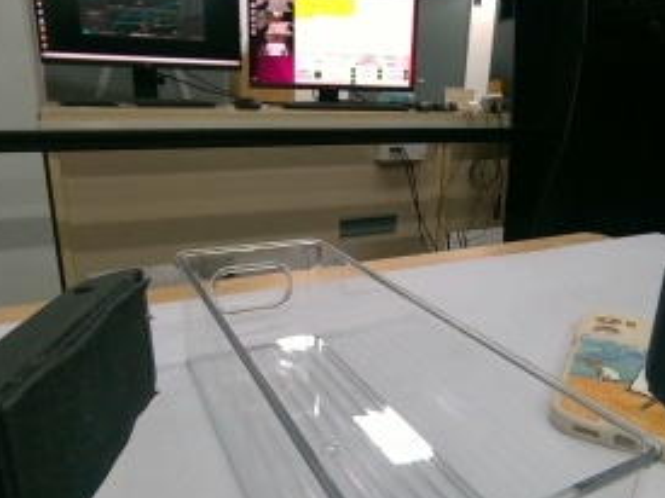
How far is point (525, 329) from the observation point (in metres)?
0.408

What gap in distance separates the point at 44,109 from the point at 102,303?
139.3 centimetres

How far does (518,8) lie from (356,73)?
631mm

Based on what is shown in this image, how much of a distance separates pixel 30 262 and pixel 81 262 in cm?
12.3

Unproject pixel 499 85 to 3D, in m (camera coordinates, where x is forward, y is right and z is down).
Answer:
(2.182, 0.698, -0.682)

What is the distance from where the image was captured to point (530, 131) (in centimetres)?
149.4

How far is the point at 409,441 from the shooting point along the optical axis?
26.4 cm

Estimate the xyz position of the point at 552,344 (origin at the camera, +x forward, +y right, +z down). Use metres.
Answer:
(0.384, 0.163, 0.071)

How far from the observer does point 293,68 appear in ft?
6.138

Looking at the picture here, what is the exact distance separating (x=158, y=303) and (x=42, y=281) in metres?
1.056

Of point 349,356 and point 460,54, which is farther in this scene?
point 460,54

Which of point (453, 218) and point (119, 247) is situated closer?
point (119, 247)

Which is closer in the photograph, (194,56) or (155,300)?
(155,300)

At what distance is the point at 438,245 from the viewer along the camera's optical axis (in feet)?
6.258

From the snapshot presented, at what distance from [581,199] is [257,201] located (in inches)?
39.04

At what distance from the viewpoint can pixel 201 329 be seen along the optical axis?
0.274 m

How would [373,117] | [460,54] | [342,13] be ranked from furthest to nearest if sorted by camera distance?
[460,54], [342,13], [373,117]

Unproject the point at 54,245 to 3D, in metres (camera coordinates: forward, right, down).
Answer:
(1.333, -0.702, -0.009)

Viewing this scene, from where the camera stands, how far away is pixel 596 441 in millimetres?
171

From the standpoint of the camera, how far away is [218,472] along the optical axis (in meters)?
0.252

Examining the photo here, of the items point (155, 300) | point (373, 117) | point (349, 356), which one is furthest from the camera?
point (373, 117)

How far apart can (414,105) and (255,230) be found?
2.706ft

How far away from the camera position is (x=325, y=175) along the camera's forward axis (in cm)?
163.6
